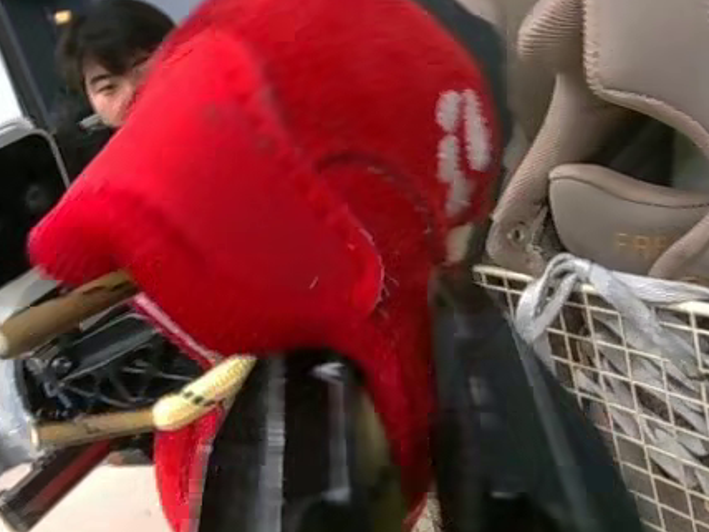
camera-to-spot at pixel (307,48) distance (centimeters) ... 7.1
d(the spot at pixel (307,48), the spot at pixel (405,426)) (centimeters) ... 4.3
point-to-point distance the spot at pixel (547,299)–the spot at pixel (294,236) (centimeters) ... 16.8
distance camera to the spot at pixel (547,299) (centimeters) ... 22.0
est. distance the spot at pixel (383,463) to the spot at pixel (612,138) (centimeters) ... 16.6
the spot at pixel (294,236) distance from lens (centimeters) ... 6.8
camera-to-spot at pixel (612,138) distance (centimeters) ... 20.2
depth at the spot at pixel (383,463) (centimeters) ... 6.7
